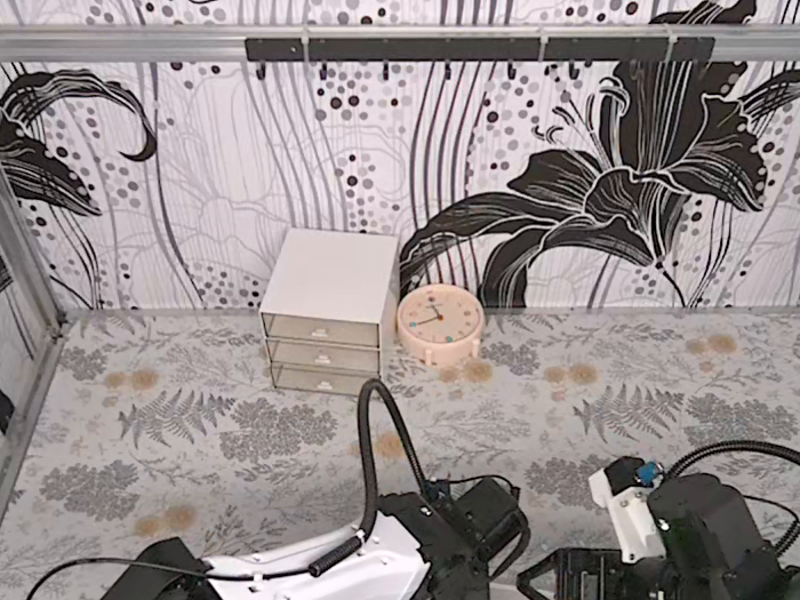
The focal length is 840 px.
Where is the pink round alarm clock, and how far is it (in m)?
(438, 325), 1.188 m
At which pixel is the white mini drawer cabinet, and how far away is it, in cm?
(330, 296), 107.2 cm
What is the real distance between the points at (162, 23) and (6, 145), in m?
0.286
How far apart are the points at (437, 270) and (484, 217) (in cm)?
11.3
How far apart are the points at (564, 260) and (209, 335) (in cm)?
52.4
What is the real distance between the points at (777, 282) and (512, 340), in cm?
40.6
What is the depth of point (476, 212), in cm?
114.3
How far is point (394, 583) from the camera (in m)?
0.606
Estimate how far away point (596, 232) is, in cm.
117.0
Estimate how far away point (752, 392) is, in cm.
114.3
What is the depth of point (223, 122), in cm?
103.9
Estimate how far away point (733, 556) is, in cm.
59.9
